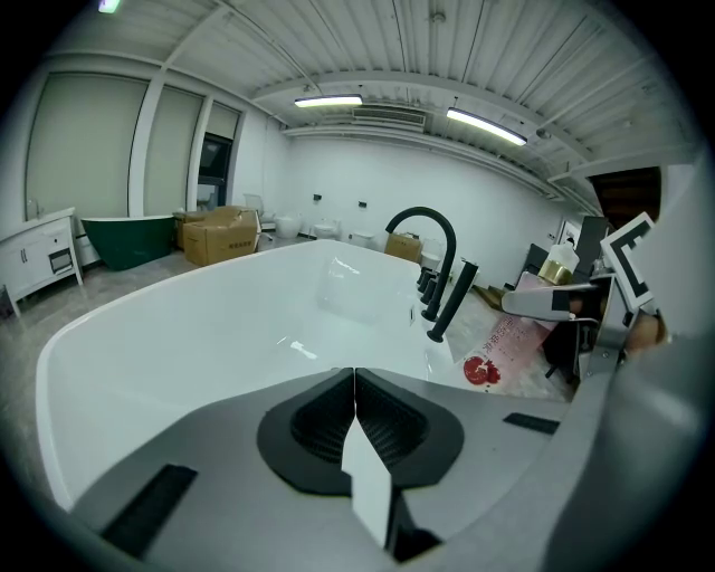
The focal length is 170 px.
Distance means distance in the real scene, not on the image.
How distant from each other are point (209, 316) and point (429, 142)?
12.710ft

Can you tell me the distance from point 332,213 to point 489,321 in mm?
3748

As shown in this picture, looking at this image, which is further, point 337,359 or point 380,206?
point 380,206

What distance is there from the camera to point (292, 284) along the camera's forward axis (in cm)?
89.0

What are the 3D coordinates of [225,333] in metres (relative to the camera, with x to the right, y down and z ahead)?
(-0.461, 0.153, 0.512)

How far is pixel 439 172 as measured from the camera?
2801 millimetres

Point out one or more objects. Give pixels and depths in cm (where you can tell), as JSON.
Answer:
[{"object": "bottle", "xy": [507, 346], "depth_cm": 15.8}, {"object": "dark green tub", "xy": [130, 238]}]

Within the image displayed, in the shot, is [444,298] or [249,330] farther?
[444,298]

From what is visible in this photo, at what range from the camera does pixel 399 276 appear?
110.0 cm

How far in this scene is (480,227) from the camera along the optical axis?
2913 mm

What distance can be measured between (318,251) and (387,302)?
0.579m

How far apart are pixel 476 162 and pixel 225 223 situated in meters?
4.354

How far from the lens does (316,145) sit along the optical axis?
3251 millimetres

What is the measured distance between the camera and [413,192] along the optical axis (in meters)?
3.109

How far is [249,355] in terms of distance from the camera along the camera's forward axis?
24.37 inches

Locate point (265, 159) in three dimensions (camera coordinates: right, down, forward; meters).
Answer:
(-1.970, -2.954, 2.948)

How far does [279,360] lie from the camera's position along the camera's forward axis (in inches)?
28.78

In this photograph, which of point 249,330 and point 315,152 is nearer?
point 249,330
